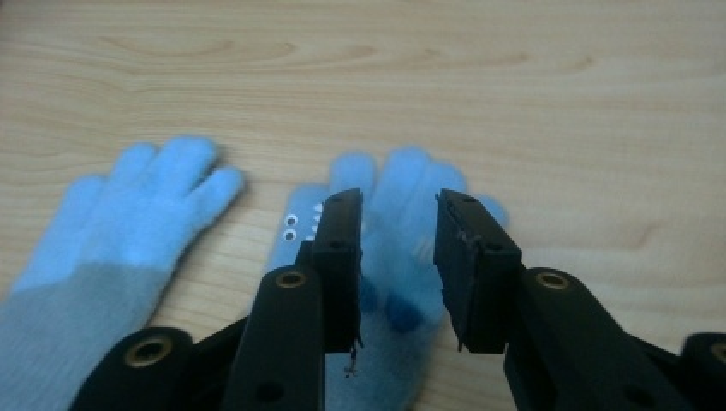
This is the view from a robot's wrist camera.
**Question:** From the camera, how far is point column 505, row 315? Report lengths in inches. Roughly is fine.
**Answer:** Roughly 3 in from the viewpoint.

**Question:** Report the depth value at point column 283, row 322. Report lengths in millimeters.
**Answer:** About 60 mm.

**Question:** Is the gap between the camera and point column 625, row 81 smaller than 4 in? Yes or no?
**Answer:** No

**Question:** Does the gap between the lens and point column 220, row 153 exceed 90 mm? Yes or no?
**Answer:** Yes

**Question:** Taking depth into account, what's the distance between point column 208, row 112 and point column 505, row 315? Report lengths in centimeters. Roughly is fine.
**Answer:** My estimate is 19 cm.

